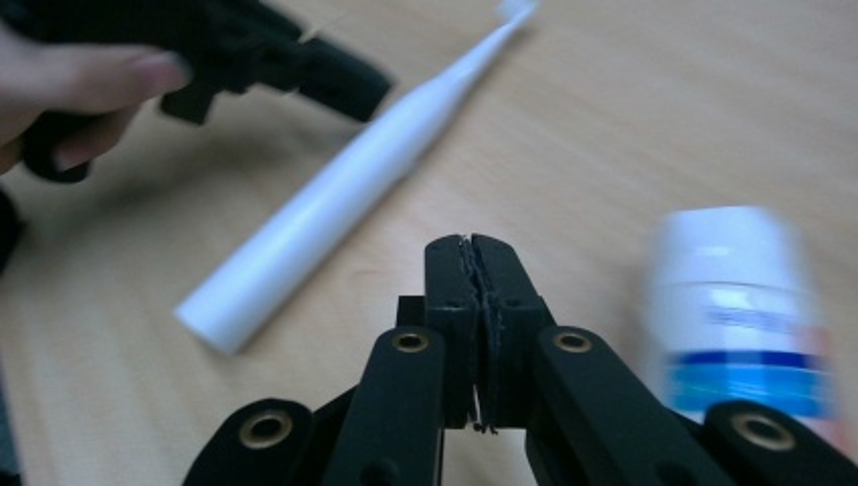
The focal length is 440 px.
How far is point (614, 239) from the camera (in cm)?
16.3
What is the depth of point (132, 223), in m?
0.202
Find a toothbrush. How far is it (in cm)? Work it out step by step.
Pixel: (345, 199)
Endpoints: (346, 147), (388, 191)
Span in the image = √((388 - 346)² + (191 - 147)²) = 61 px
Real span ≈ 2.5 cm
Depth = focal length · real span / span in the image = 440 · 2.5 / 61 = 18.0 cm
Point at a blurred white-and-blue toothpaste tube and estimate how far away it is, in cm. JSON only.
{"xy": [743, 312], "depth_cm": 10.5}
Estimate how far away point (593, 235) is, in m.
0.165
